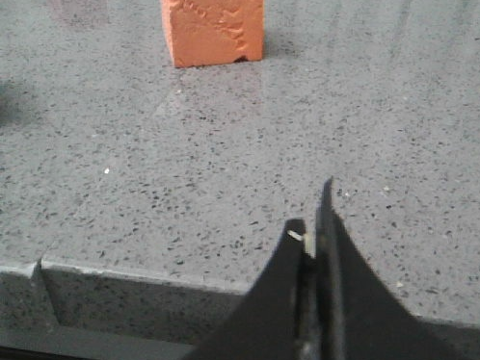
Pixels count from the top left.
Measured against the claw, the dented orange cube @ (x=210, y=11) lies left.
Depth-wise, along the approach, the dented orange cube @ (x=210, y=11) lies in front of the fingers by 0.221m.
